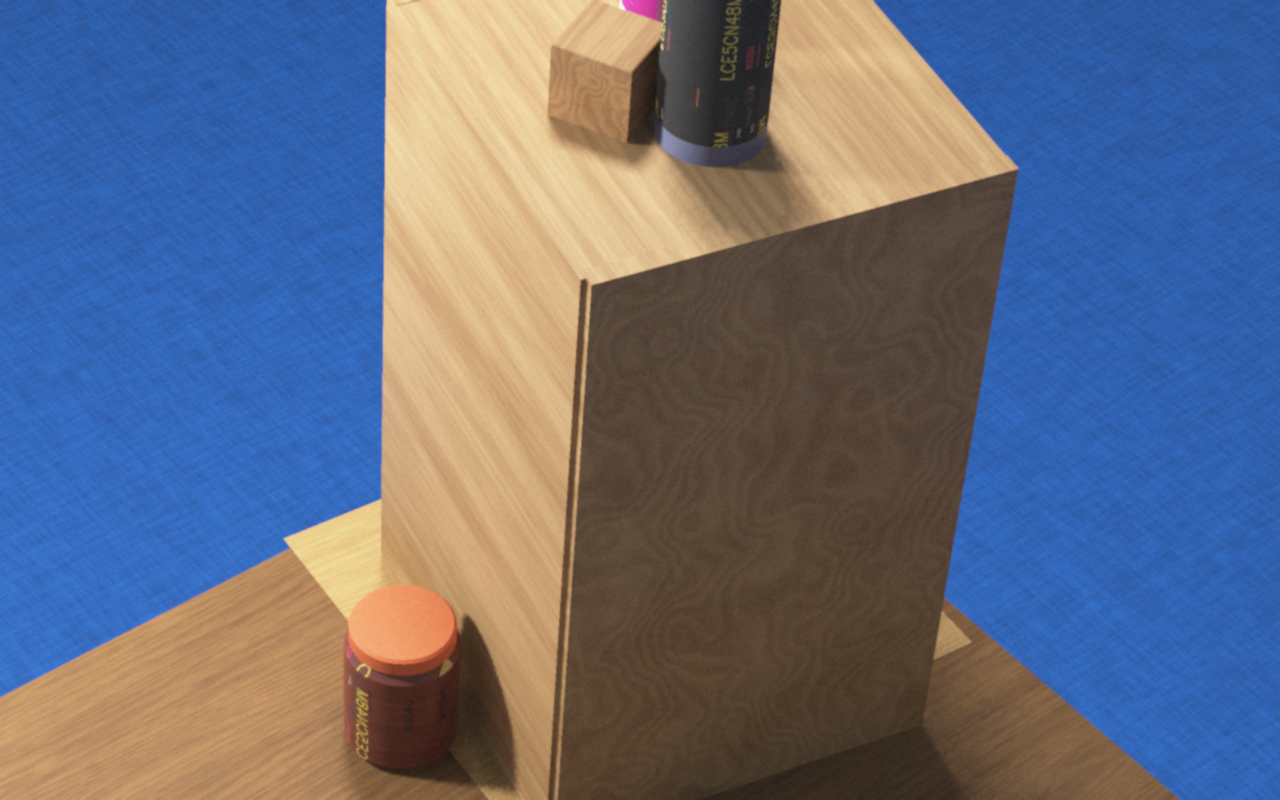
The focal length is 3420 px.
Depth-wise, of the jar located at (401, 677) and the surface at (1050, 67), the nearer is the jar located at (401, 677).
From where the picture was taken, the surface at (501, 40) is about 2.08 meters away.
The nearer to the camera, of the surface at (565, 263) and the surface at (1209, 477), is the surface at (565, 263).
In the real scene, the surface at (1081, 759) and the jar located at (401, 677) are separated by 0.48 meters, point to point.
